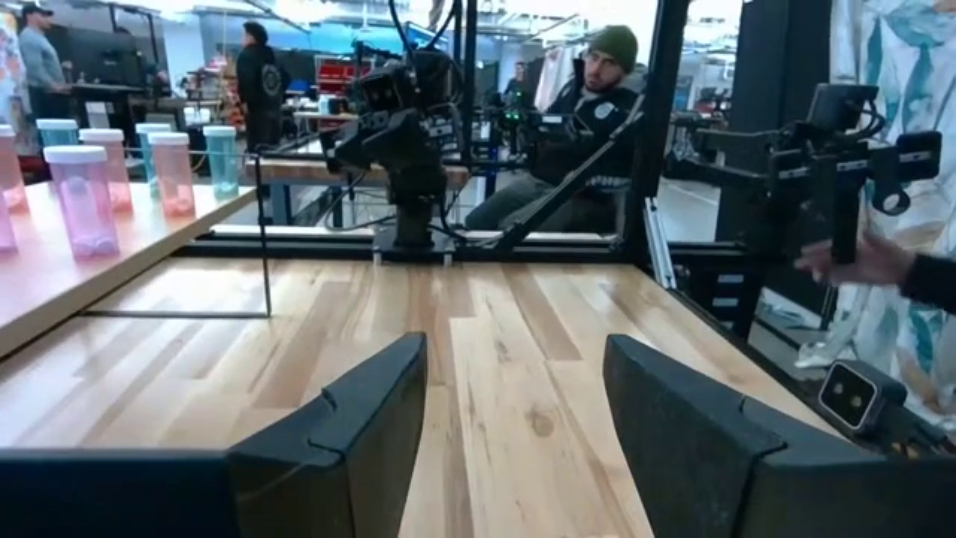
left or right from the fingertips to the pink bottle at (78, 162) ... Left.
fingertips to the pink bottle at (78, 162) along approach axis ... 17.0 cm.
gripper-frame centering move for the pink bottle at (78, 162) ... Left: 23.2 cm, up: 2.3 cm.
